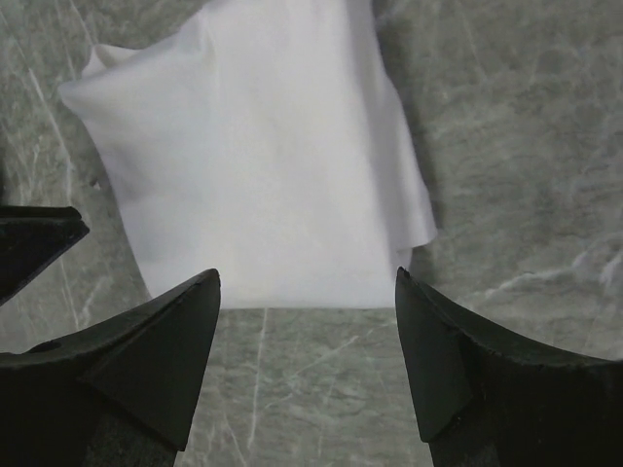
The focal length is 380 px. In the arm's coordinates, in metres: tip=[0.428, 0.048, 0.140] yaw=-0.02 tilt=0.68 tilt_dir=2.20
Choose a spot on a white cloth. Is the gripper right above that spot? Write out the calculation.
White cloth: pixel (251, 138)
Where the gripper would land: (376, 218)
Offset right in the image: about -0.085 m
Offset up in the image: about 0.041 m
Image right, in the arm's axes = (cos(yaw), sin(yaw)) = (cos(-0.02), sin(-0.02)) = (1.000, -0.020)
Image up, in the arm's axes = (-sin(yaw), cos(yaw)) = (0.020, 1.000)
Move = offset right * image right + offset up * image up = -0.085 * (1.000, -0.020) + 0.041 * (0.020, 1.000) = (-0.084, 0.043) m
New position = tip + move = (0.428, 0.048) + (-0.084, 0.043) = (0.344, 0.091) m
Distance to move = sqrt((-0.084)^2 + 0.043^2) = 0.094 m
Lined up (within 0.02 m)? 0.094 >= 0.02, so no
